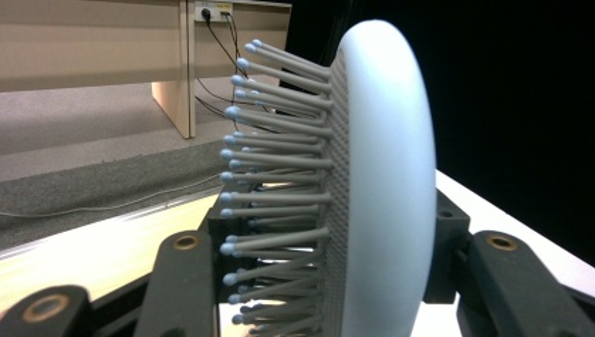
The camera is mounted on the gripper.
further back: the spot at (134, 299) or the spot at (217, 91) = the spot at (217, 91)
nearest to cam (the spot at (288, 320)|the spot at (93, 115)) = the spot at (288, 320)
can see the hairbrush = yes
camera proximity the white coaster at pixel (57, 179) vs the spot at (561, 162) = can't see any white coaster
